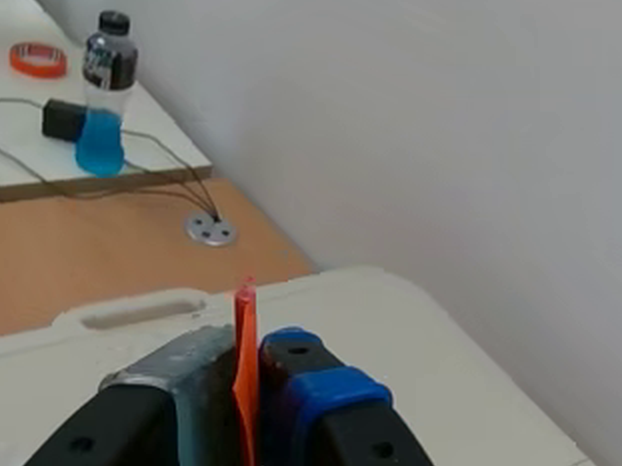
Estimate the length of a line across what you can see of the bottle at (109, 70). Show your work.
True size ≈ 22.7 cm
Opposite edges: (95, 175), (117, 12)
Size in the image = √((117 - 95)² + (175 - 12)²) = 164 px
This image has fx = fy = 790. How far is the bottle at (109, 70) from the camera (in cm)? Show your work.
Depth = focal length × true size / size in the image = 790 × 22.7 / 164 = 109.3 cm
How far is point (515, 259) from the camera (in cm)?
83.1
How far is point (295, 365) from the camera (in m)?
0.113
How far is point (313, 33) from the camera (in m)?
0.996
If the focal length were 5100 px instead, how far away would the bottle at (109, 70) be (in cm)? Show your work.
Depth = focal length × true size / size in the image = 5100 × 22.7 / 164 = 705.9 cm
